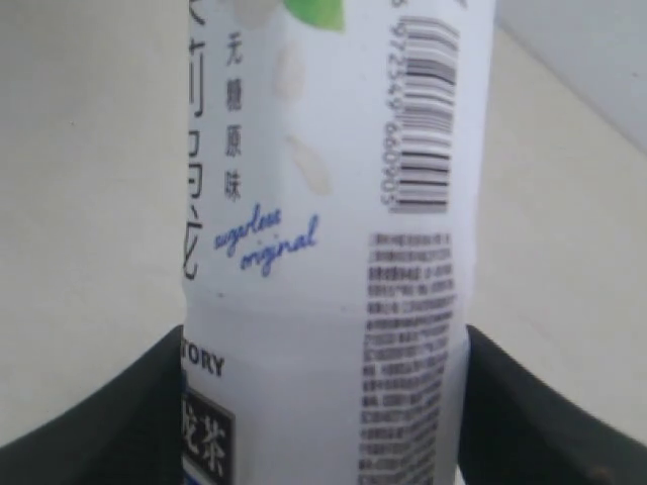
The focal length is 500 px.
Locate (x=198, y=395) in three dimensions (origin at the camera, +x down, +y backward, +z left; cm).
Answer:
(3.0, -8.8, 2.2)

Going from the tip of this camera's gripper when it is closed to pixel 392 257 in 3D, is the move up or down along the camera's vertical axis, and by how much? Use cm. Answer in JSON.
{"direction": "up", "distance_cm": 2.6}

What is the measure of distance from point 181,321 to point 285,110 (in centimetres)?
24.2

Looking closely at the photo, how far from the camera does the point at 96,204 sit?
0.965 ft

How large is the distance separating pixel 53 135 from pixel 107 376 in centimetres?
14.3

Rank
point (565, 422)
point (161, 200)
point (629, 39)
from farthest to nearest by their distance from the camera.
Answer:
1. point (161, 200)
2. point (629, 39)
3. point (565, 422)

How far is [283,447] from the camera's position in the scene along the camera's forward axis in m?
0.085

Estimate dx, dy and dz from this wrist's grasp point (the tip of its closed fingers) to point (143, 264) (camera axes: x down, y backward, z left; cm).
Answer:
(-0.7, -17.5, 10.5)

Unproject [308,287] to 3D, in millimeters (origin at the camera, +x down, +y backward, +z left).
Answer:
(11, -82, 2)

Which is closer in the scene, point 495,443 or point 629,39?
point 495,443

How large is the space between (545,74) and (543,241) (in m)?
0.109

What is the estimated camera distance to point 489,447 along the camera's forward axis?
0.091 meters

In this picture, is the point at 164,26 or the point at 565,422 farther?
the point at 164,26

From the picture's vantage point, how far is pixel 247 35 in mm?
81

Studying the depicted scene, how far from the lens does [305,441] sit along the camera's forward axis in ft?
0.277

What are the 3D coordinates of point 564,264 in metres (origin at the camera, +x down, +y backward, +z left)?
(0.027, -0.327, -0.158)

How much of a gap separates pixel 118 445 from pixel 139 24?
0.942 feet

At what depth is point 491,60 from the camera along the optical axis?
324mm

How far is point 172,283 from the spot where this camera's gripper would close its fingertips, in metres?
0.197

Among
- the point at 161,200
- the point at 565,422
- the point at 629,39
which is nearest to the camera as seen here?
the point at 565,422

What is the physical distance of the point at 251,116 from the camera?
83 millimetres

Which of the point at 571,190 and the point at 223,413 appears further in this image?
the point at 571,190

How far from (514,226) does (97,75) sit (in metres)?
0.274

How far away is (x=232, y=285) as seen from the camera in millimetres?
86

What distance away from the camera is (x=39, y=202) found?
0.291m

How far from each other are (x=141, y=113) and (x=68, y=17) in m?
0.070

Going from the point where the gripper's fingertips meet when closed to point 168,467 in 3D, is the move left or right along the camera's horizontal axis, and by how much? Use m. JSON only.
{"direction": "left", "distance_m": 0.028}
